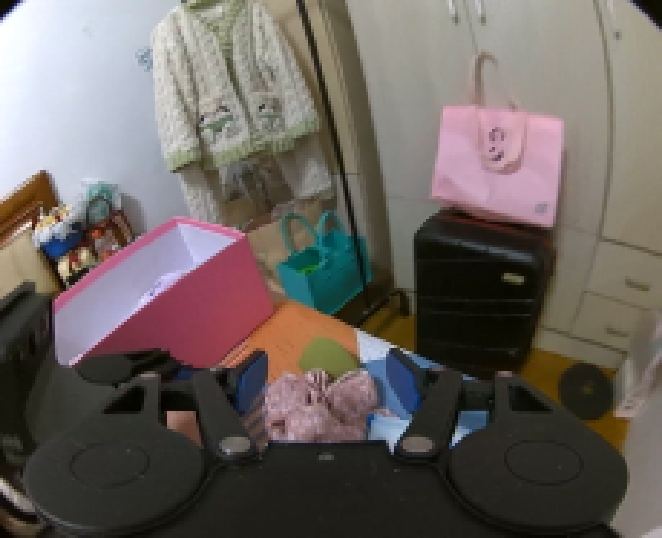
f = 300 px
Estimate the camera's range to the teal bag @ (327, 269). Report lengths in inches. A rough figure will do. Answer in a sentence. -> The range from the camera to the teal bag @ (327, 269) is 40 inches.
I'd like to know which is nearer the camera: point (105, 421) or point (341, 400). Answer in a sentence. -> Comparing point (105, 421) with point (341, 400), the nearer to the camera is point (105, 421).
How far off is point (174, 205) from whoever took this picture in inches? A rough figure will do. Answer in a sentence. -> By my estimate, point (174, 205) is 57 inches from the camera.
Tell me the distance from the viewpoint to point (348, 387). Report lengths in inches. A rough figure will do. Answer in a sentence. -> The estimated depth of point (348, 387) from the camera is 9 inches.
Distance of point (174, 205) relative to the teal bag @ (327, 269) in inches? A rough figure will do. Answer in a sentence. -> The real-world distance between the teal bag @ (327, 269) and point (174, 205) is approximately 39 inches.
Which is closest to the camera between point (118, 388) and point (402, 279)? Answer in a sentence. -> The nearer to the camera, of point (118, 388) and point (402, 279), is point (118, 388).
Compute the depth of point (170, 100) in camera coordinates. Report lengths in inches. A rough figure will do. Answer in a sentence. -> The z-distance from the camera to point (170, 100) is 29 inches.
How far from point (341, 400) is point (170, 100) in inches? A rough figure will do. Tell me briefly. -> Straight-line distance, point (170, 100) to point (341, 400): 38 inches.
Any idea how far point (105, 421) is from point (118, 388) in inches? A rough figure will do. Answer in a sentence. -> A string stretched from point (105, 421) to point (118, 388) would measure 6 inches.
